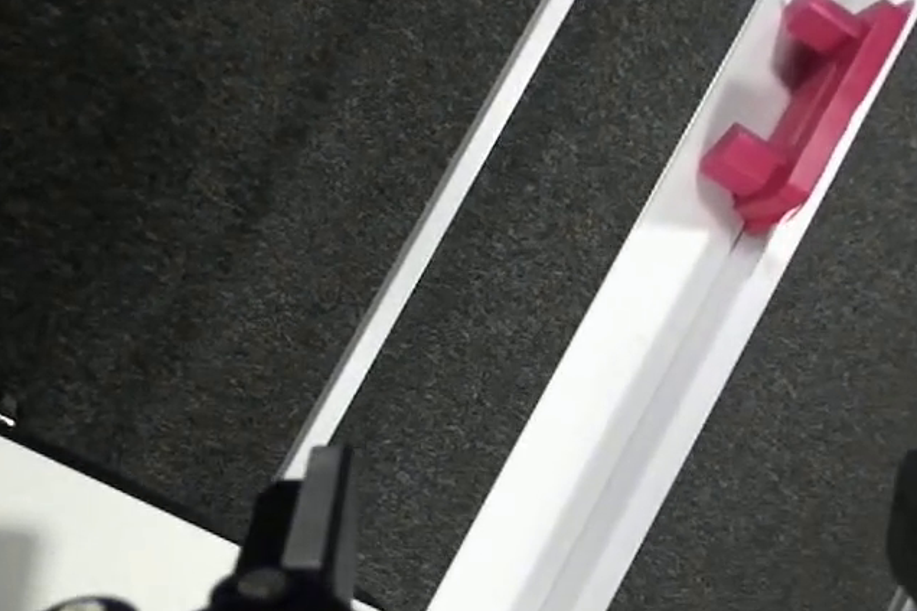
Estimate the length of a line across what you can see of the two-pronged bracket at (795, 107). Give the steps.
True size ≈ 12.1 cm
Edge pixels: (737, 214), (848, 11)
Apparent size = √((848 − 737)² + (214 − 11)²) = 231 px
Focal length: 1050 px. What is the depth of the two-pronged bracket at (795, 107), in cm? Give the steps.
Distance = focal length × true size ÷ apparent size = 1050 × 12.1 ÷ 231 = 55.0 cm
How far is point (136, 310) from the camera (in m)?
1.06
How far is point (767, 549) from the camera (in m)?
1.48
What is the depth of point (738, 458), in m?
1.44
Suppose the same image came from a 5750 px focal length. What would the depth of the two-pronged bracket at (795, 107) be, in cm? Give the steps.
Distance = focal length × true size ÷ apparent size = 5750 × 12.1 ÷ 231 = 301.2 cm
